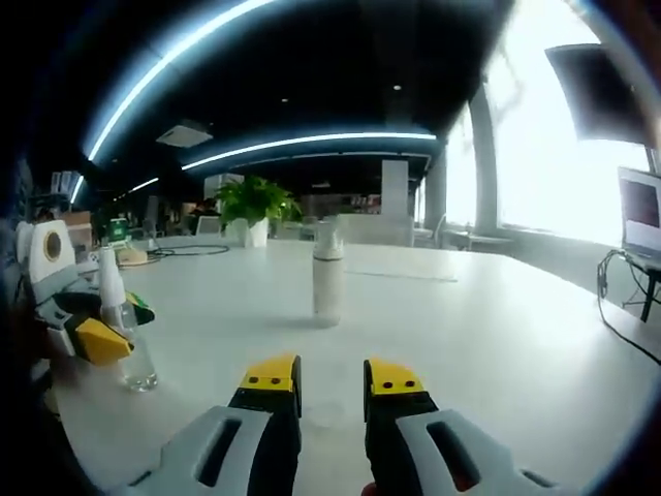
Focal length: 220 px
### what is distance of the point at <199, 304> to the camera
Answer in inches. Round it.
11 inches

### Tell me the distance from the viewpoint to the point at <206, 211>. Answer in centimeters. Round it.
299 centimeters

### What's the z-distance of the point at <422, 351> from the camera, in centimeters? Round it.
20 centimeters

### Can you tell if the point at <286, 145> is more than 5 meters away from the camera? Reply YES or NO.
NO

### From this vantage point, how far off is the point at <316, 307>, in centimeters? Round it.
25 centimeters

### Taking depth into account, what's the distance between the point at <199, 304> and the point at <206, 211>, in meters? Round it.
3.41 meters

